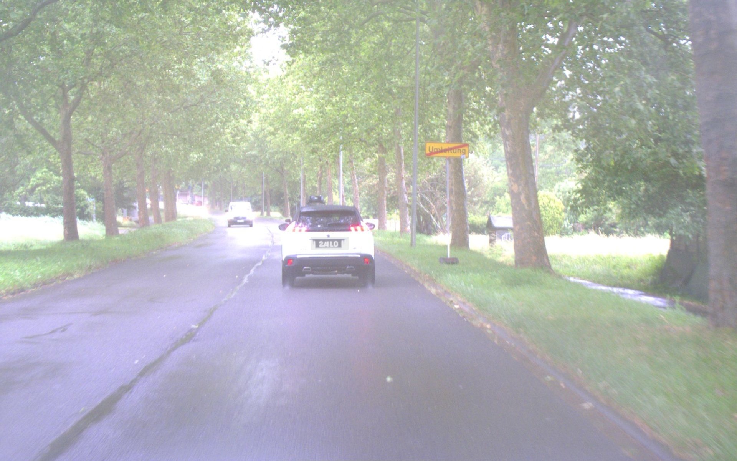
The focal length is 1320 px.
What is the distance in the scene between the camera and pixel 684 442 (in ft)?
26.0

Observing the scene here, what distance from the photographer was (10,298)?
2194 centimetres

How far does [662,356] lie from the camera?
1194cm

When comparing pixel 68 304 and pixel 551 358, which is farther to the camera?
pixel 68 304

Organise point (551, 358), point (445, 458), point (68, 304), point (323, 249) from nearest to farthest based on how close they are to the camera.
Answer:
1. point (445, 458)
2. point (551, 358)
3. point (68, 304)
4. point (323, 249)

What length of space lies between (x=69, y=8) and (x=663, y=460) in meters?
35.9

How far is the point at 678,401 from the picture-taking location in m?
9.35

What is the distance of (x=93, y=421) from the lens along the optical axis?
9.47 metres

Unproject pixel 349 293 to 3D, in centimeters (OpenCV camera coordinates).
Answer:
(-29, 117, 2312)

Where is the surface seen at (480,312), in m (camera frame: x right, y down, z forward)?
(1.62, 1.22, 18.62)

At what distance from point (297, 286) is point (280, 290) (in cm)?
32

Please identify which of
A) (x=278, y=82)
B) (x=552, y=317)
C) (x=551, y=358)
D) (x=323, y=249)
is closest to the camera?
(x=551, y=358)

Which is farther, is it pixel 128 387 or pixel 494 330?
pixel 494 330

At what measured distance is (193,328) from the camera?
16.8 meters

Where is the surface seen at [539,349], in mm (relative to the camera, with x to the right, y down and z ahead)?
(1773, 1251, 13445)

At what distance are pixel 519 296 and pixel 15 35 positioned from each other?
2147cm

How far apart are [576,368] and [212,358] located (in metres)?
3.73

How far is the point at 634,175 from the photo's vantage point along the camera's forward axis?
37.6 metres

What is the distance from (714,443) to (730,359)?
431cm

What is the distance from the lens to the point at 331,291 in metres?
23.8

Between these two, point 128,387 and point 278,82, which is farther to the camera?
point 278,82

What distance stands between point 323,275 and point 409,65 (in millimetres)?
28672

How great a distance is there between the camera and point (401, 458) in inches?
316
